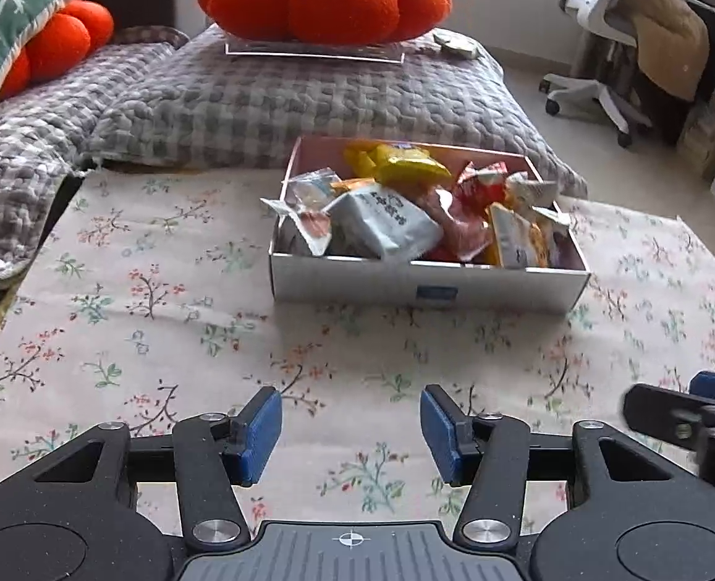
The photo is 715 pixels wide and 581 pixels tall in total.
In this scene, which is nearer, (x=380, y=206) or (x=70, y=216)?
(x=380, y=206)

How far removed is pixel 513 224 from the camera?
0.331 metres

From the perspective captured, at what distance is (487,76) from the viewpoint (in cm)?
62.5

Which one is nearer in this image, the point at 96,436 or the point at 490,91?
the point at 96,436

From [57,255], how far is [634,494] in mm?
434

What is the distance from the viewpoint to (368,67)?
1.817 ft

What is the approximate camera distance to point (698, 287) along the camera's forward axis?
41.9cm

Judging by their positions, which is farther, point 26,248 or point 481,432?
point 26,248

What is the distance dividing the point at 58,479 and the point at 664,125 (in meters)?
2.236

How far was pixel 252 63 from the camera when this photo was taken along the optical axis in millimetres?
537

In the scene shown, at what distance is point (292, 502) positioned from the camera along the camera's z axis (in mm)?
240

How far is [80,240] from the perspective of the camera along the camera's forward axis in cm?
37.0

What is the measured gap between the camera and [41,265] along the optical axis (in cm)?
33.8

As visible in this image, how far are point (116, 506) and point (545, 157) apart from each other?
546mm

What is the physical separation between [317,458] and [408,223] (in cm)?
17.6

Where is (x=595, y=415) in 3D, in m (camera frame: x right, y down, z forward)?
(0.171, 0.090, 0.292)

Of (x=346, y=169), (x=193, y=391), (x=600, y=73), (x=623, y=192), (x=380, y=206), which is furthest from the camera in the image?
(x=600, y=73)

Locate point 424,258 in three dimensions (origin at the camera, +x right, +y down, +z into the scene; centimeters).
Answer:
(5.0, -2.4, 34.5)

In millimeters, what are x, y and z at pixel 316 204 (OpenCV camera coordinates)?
(-34, -71, 376)

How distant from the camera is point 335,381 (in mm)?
304

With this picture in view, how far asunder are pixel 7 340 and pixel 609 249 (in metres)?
0.574

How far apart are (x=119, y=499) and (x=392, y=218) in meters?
0.288

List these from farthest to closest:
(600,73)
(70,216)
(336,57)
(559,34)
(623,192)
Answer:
(559,34)
(600,73)
(623,192)
(336,57)
(70,216)
